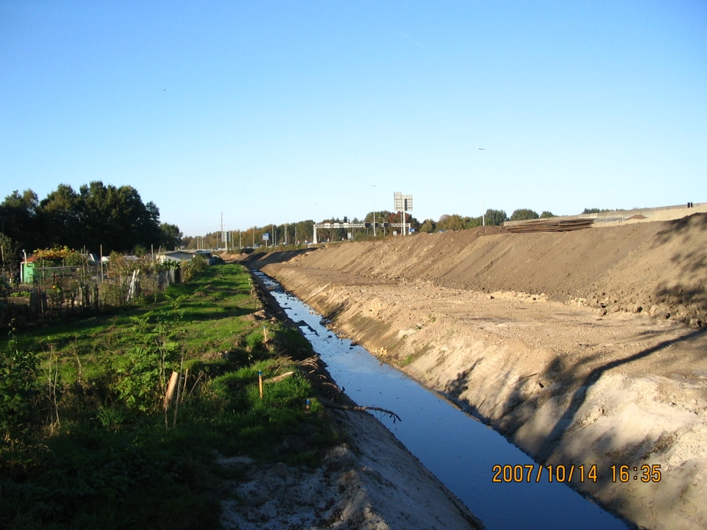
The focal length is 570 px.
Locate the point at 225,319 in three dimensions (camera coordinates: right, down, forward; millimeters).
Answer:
(-4166, 1763, 18594)

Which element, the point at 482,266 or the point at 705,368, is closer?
the point at 705,368

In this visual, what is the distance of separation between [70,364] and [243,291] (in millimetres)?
19753

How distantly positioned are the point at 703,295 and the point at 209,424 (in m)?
12.8

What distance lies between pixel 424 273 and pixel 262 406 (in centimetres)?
2995

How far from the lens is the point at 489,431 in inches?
430

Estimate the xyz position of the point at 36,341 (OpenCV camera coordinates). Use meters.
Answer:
(-7.92, 1.91, 14.30)

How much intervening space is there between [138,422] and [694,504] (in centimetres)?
693

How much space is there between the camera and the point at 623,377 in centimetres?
966

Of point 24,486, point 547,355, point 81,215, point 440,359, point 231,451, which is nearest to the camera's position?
point 24,486

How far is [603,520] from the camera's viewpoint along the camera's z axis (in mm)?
7438

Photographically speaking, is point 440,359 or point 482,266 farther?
point 482,266

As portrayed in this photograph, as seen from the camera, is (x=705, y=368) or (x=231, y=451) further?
(x=705, y=368)

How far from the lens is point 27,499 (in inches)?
193

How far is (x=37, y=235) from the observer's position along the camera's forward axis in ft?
164

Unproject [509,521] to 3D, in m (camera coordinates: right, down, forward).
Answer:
(2.10, 3.45, 7.70)

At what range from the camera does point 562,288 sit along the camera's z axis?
20.8 metres

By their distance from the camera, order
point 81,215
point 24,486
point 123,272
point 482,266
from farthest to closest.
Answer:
point 81,215
point 482,266
point 123,272
point 24,486

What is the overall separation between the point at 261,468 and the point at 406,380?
28.5 ft

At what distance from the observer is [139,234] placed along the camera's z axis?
2479 inches

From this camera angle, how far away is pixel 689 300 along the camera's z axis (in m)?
14.7

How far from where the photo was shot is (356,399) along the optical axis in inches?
535

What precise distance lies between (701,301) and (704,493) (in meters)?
9.10
